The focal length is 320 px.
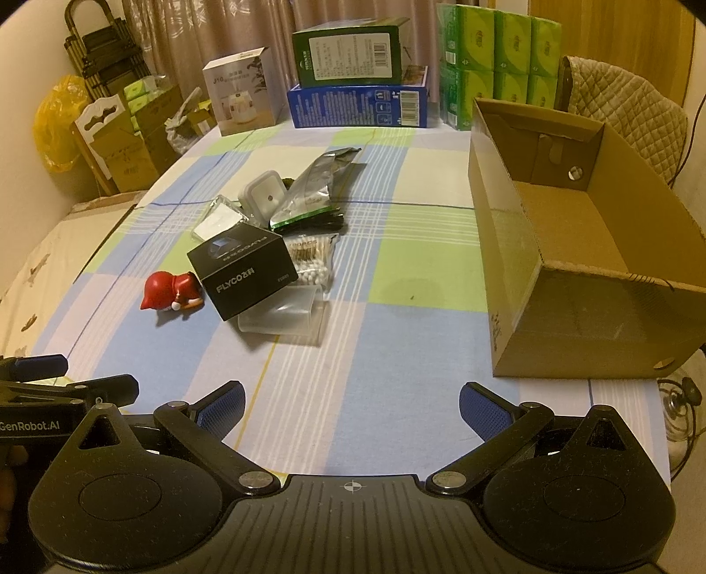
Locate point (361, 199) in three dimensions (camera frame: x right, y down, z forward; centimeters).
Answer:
(1.4, -14.7, 43.9)

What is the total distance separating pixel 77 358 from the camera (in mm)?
312

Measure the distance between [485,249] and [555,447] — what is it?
28.3 cm

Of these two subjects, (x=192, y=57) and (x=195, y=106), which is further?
(x=192, y=57)

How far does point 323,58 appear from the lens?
495mm

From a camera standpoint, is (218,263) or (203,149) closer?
(218,263)

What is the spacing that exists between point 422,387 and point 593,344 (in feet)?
0.475

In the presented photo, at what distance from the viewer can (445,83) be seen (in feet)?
1.724

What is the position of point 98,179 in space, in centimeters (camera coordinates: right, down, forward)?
(-118.0, -59.2, 111.6)

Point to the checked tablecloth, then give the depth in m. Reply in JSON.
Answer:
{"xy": [397, 318], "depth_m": 0.310}

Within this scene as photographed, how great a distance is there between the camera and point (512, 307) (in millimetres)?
213

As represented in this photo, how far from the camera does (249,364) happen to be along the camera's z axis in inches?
11.50

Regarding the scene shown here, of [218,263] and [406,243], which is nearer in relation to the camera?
[218,263]

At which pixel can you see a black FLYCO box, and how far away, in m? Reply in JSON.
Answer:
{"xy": [242, 269], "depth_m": 0.264}

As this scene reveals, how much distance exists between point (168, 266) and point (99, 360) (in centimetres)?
15.9

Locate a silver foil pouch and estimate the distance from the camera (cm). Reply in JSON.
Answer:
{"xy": [308, 189], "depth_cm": 37.8}

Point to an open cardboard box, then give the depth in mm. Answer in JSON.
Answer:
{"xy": [573, 238], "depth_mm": 355}

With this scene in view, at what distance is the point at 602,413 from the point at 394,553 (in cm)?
7.1

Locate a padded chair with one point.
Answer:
(618, 110)

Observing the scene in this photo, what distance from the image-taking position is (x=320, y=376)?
0.279 meters

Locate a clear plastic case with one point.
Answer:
(282,319)

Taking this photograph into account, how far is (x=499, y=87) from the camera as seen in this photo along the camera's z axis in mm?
492

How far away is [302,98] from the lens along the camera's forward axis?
571 mm
